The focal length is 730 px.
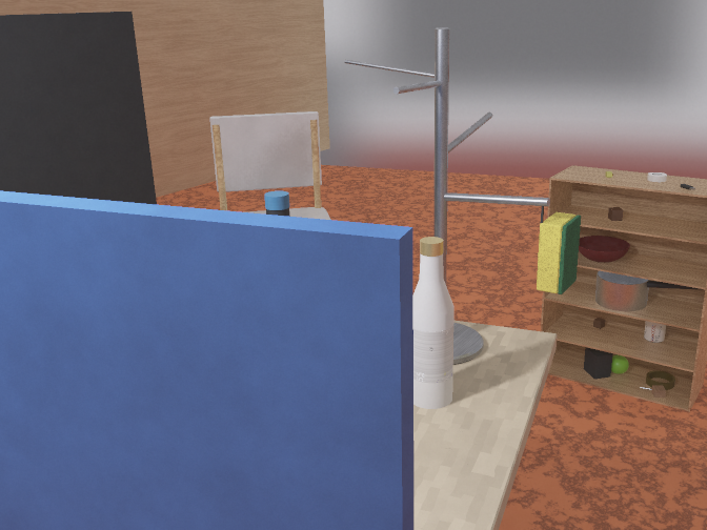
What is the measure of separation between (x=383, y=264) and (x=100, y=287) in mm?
175

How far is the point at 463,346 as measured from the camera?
3.682 ft

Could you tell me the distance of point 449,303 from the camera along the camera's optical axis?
94.5cm

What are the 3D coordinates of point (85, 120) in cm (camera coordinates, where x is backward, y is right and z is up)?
(-123.0, -44.8, 24.2)

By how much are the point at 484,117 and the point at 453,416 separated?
1.577 feet

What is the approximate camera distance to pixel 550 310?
2546 millimetres

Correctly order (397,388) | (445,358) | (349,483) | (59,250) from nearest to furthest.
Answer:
(397,388), (349,483), (59,250), (445,358)

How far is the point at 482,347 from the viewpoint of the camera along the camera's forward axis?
44.47 inches

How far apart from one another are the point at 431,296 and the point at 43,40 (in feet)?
2.370

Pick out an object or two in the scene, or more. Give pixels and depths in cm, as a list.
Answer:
- sponge [558,252]: 98.8 cm
- bottle [432,330]: 94.0 cm

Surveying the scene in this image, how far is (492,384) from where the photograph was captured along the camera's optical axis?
1037 mm

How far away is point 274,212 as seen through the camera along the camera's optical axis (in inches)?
35.04

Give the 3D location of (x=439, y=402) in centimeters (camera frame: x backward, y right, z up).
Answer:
(-97.8, 11.6, -18.6)

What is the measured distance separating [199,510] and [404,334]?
18.9 cm

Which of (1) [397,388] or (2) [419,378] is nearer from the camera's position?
(1) [397,388]

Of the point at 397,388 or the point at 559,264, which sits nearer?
the point at 397,388

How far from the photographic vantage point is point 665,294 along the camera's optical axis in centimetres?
242.8

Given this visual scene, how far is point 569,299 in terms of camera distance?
2449mm
